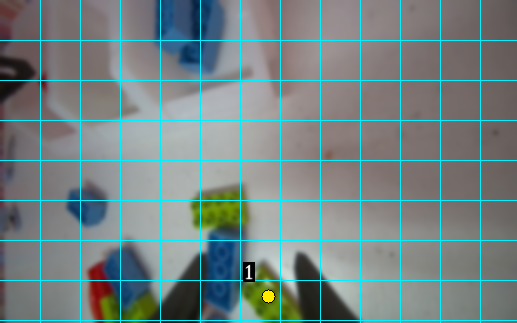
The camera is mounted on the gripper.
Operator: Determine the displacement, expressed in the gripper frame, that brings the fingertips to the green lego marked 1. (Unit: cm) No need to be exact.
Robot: right 2, down 9 and forward 3
